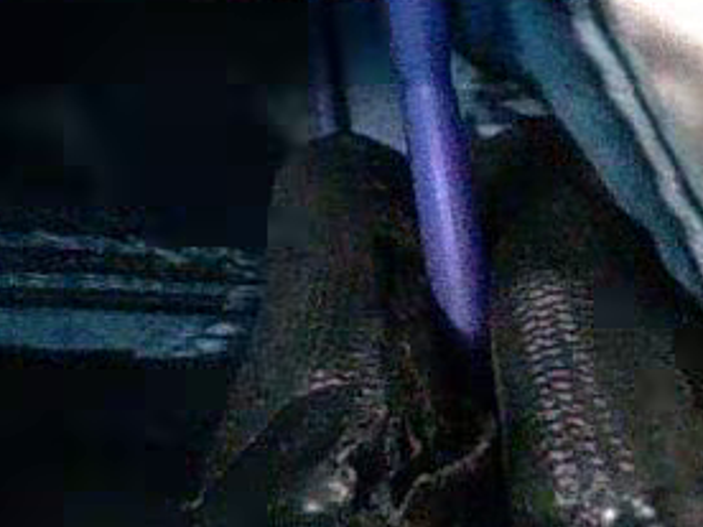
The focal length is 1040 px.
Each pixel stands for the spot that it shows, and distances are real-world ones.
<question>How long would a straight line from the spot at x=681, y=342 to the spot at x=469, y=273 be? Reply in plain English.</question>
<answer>My estimate is 0.015 metres.</answer>
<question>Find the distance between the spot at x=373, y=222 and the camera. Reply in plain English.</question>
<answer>It's roughly 0.076 metres from the lens.</answer>
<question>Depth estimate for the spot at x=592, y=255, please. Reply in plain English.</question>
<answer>That's 0.072 metres.</answer>
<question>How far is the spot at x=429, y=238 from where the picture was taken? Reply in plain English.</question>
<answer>That's 0.073 metres.</answer>
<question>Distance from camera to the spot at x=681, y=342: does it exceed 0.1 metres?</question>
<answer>No</answer>
